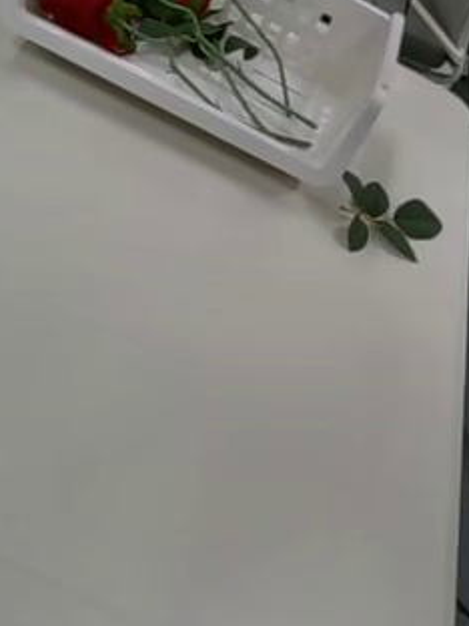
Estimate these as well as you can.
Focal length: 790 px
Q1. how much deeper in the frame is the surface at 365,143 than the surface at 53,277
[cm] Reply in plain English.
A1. From the viewpoint, the surface at 365,143 is farther than the surface at 53,277 by approximately 31.4 centimetres.

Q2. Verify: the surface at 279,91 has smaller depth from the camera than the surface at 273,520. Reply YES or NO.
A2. NO

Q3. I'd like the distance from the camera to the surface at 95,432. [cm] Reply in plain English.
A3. Along the camera's viewing axis, the surface at 95,432 is 51.8 centimetres out.

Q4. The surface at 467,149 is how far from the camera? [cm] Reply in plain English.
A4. The range from the camera to the surface at 467,149 is 100.3 centimetres.

